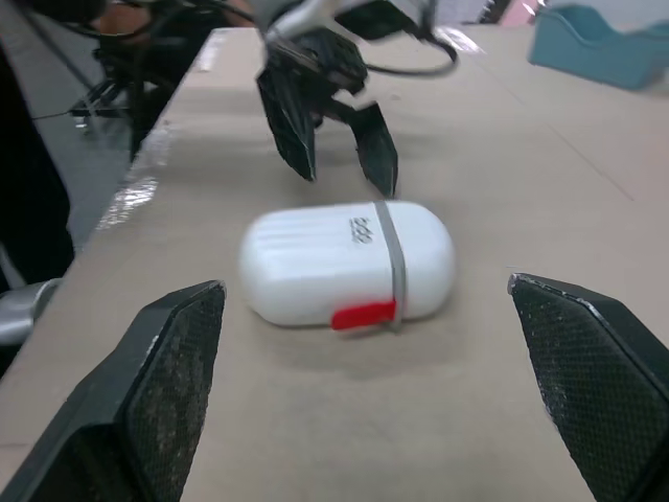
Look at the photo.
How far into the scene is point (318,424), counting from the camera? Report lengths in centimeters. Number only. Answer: 16.9
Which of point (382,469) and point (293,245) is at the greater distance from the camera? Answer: point (293,245)
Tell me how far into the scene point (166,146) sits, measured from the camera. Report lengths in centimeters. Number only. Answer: 36.4
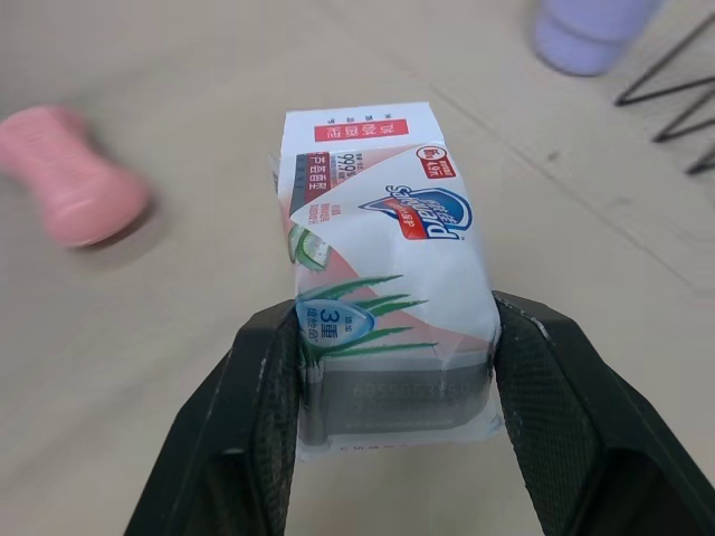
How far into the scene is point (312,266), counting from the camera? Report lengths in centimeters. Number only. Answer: 9.3
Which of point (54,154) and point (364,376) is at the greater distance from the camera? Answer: point (54,154)
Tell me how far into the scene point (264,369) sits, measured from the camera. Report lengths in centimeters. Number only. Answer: 6.8
